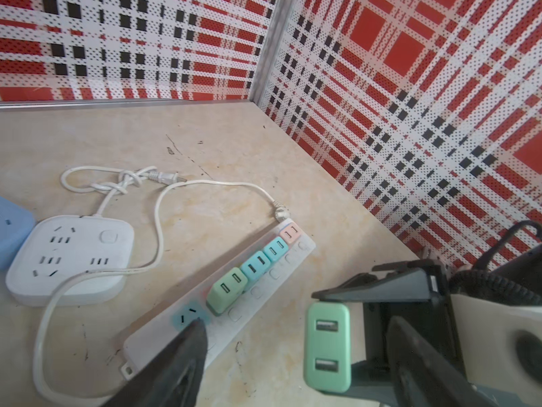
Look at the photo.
1. Which way along the left-right axis of the frame is the hand from the long white power strip @ [220, 331]?
right
2. Straight-line distance from the fingertips of the gripper to the white socket block @ [72, 257]: greater than 23 centimeters?
yes
3. To put the long white power strip @ [220, 331] at the white socket block @ [72, 257], which way in the frame must it move? Answer with up or down.
up
4. Does a forward translation of 10 centimeters carry the gripper's fingertips past the point level with the long white power strip @ [220, 331]?
no
